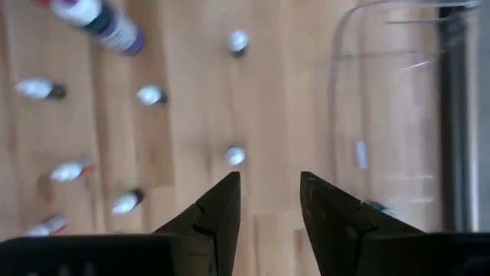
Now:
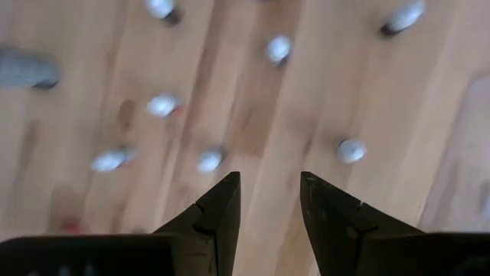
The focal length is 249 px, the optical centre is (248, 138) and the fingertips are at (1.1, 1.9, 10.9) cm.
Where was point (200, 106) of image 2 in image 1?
[109, 160]
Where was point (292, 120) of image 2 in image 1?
[189, 145]
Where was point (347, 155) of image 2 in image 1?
[232, 161]
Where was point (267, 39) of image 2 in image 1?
[145, 86]
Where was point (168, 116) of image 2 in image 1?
[81, 178]
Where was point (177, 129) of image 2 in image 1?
[96, 185]
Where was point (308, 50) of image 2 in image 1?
[181, 85]
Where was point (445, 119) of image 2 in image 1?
[306, 107]
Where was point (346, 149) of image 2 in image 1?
[230, 156]
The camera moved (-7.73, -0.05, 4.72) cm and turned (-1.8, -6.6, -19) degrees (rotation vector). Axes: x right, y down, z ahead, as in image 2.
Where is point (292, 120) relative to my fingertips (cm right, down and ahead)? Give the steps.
In image 1: (189, 145)
Lens distortion: small
With the camera's turn undone = (189, 145) rotated by (1.8, 6.6, 19) degrees = (220, 123)
Parallax in x = 220 - 292 = -72 px
Pixels from centre = 220 - 248 = -28 px
Depth = (focal length × move right - pixels from centre × move ahead) / parallax = (249 × (-7.73) - (-28) × 4.72) / (-72) = (-1924.77 - (-132.16)) / (-72) = -1792.61 / (-72) = 24.9 cm
Right of the camera = (x - centre x) × depth / focal length = (292 - 248) × 24.9 / 249 = 4.4 cm
Down from the camera = (y - centre y) × depth / focal length = (120 - 138) × 24.9 / 249 = -1.8 cm
From the fingertips = (right, down, depth) - fingertips = (4.4, -1.8, 24.9) - (1.1, 1.9, 10.9) = (3.3, -3.7, 14.0) cm
Between the fingers? no
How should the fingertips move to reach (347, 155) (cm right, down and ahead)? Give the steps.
In image 1: (232, 161)
Lens distortion: small
With the camera's turn undone = (232, 161) rotated by (1.8, 6.6, 19) degrees = (255, 151)
Parallax in x = 255 - 347 = -92 px
Pixels from centre = 255 - 248 = 7 px
Depth = (focal length × move right - pixels from centre × move ahead) / parallax = (249 × (-7.73) - 7 × 4.72) / (-92) = (-1924.77 - 33.04) / (-92) = -1957.81 / (-92) = 21.3 cm
Right of the camera = (x - centre x) × depth / focal length = (347 - 248) × 21.3 / 249 = 8.5 cm
Down from the camera = (y - centre y) × depth / focal length = (155 - 138) × 21.3 / 249 = 1.5 cm
From the fingertips = (right, down, depth) - fingertips = (8.5, 1.5, 21.3) - (1.1, 1.9, 10.9) = (7.4, -0.4, 10.4) cm
Between the fingers? no
